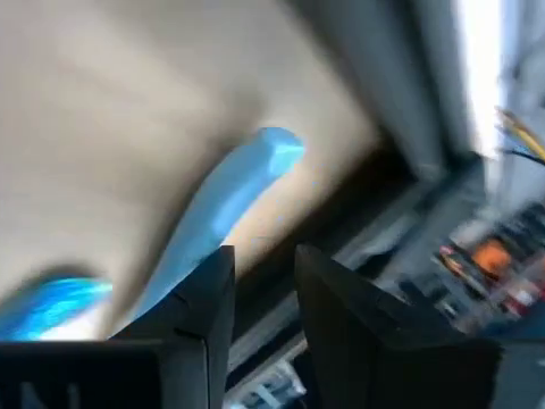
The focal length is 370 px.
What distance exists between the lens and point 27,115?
0.065 metres

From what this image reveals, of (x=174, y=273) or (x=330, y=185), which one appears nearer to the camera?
(x=174, y=273)

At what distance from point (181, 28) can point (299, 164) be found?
6.2 centimetres

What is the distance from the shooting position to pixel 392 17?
8.1 cm

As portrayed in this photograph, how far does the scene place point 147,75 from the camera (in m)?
0.073

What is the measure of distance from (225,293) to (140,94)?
45 millimetres

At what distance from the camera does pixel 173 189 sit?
0.101 meters

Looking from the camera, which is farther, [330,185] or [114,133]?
[330,185]

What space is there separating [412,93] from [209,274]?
0.228 ft

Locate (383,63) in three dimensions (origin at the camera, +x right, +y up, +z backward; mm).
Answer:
(25, 32, -86)

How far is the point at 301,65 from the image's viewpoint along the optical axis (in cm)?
9.5

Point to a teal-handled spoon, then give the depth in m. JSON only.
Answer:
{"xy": [216, 216], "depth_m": 0.105}

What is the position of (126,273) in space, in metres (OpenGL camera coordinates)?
(-0.047, -0.022, -0.115)

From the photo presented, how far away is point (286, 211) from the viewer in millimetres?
141

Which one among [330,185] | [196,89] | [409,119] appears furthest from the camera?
[330,185]

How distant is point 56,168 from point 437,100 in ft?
0.332

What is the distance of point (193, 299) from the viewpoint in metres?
0.071

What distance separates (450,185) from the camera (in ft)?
0.507
